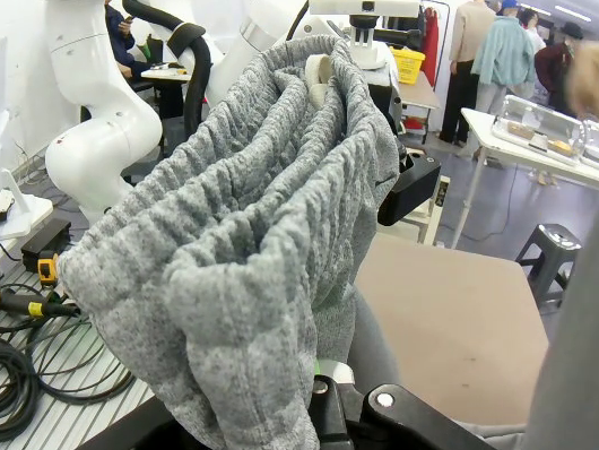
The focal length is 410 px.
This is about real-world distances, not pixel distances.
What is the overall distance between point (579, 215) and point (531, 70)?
1.47m

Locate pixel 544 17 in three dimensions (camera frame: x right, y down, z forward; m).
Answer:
(3.337, -2.787, 4.322)

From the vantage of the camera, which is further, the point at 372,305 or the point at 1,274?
the point at 1,274

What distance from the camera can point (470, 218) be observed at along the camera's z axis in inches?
114.02

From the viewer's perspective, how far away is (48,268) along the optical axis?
788 mm

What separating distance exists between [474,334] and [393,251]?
0.26 m

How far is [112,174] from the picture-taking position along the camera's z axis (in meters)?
0.64

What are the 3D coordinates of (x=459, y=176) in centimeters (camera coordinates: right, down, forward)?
(146.1, -43.5, 352.0)

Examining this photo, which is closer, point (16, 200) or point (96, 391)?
point (96, 391)

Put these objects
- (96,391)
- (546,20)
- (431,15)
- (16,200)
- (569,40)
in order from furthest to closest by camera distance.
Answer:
1. (546,20)
2. (431,15)
3. (569,40)
4. (16,200)
5. (96,391)

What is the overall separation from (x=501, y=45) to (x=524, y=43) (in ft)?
0.96

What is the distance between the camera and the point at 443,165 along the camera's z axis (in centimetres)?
372.0

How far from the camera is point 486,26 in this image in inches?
134.94

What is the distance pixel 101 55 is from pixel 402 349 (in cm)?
70.5

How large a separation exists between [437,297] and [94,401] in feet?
2.12

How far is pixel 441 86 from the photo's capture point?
409.0cm

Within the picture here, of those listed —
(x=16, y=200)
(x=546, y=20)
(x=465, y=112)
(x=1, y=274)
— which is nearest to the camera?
(x=1, y=274)

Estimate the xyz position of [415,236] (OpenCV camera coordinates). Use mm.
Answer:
(644, 66, 2210)

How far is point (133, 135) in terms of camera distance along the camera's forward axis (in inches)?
26.21

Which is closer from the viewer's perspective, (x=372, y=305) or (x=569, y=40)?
(x=372, y=305)

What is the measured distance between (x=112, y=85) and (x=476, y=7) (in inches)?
159.29

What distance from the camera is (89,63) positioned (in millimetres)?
605

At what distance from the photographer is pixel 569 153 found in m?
1.61
